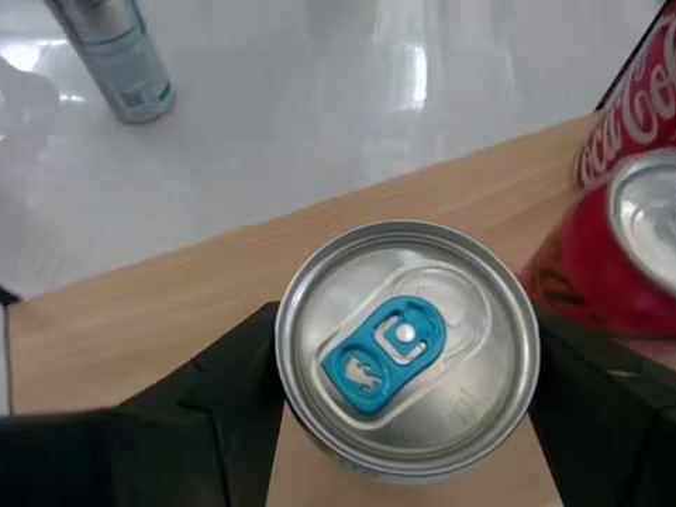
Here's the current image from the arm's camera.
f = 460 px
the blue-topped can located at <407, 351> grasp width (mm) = 50
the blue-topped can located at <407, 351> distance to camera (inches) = 3.5
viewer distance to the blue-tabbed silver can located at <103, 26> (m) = 0.298
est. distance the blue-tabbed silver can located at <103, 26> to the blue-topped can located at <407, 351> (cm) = 31.9
